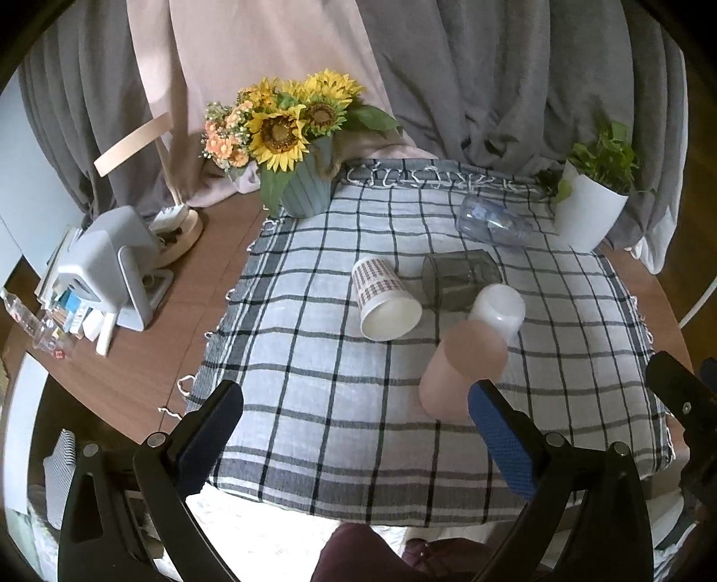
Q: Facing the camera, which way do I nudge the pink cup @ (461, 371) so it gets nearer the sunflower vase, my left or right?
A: right
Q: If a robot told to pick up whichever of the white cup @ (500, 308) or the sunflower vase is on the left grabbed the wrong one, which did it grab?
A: the white cup
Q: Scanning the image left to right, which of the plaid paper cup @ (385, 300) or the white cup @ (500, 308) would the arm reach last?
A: the white cup
